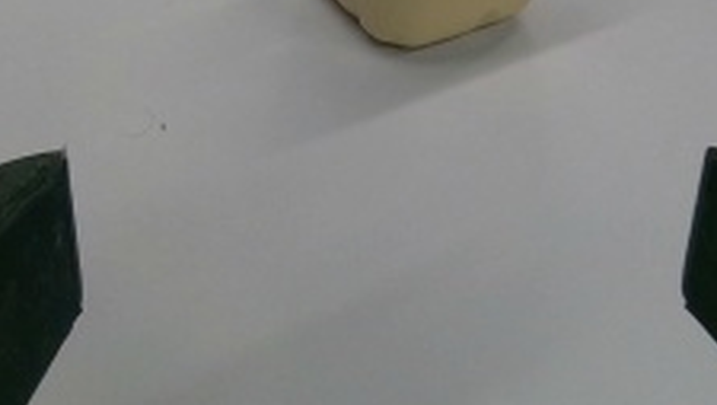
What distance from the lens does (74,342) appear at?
0.632 feet

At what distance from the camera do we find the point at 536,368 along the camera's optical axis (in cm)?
20.2

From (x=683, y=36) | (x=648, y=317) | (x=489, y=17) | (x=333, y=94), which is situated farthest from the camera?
(x=683, y=36)

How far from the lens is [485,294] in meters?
0.21

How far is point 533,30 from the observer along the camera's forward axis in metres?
0.30

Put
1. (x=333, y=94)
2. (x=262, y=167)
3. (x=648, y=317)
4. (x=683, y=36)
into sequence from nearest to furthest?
(x=648, y=317) < (x=262, y=167) < (x=333, y=94) < (x=683, y=36)

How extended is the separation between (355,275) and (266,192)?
0.140 ft

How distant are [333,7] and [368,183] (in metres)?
0.10

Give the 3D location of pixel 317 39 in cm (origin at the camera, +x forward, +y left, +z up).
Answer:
(28.4, 1.8, 6.8)

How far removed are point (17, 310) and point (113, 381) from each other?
0.391ft

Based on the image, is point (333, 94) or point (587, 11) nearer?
point (333, 94)

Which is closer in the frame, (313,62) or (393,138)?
(393,138)

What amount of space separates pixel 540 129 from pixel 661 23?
97mm

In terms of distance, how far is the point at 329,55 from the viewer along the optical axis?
27.9 centimetres

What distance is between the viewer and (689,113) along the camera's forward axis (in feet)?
0.90

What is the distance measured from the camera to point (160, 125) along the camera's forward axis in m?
0.25

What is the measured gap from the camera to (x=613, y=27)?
0.31 m

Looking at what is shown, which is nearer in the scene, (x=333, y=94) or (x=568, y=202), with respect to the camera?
(x=568, y=202)

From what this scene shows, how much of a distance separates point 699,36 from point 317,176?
0.19m

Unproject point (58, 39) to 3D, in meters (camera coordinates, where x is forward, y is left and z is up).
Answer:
(0.271, 0.123, 0.067)

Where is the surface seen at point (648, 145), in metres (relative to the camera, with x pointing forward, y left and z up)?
(0.262, -0.106, 0.022)

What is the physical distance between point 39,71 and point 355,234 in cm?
14.1

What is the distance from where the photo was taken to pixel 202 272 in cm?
21.0
